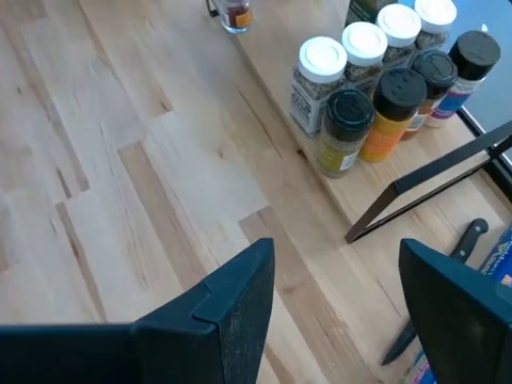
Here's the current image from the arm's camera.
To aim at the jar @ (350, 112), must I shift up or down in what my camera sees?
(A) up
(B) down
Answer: A
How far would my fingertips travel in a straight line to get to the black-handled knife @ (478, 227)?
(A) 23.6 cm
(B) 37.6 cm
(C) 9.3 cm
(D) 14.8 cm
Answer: B
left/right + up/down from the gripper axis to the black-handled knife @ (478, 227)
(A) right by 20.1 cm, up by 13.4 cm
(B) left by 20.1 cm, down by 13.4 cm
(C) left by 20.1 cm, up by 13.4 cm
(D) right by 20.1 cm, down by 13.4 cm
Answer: D
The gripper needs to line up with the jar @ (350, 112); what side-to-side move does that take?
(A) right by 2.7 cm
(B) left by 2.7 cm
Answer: A
